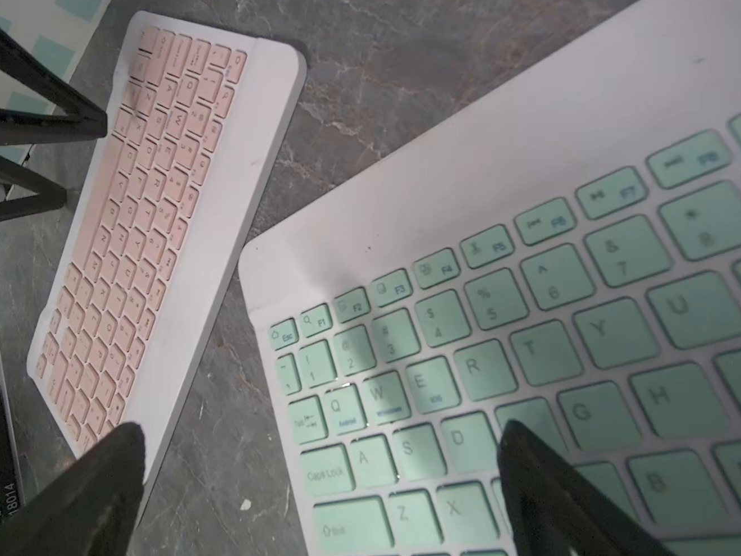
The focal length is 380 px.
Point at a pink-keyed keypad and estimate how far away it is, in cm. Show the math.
Pixel: (151, 174)
Edges: (69, 434), (193, 36)
Span in pixels = sqrt((193 - 69)^2 + (434 - 36)^2) = 417 px
Actual span ≈ 23.5 cm
Distance = focal length * actual span / span in pixels = 380 * 23.5 / 417 = 21.4 cm
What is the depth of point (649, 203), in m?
0.100
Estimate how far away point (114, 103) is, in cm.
24.4
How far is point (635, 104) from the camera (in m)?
0.103
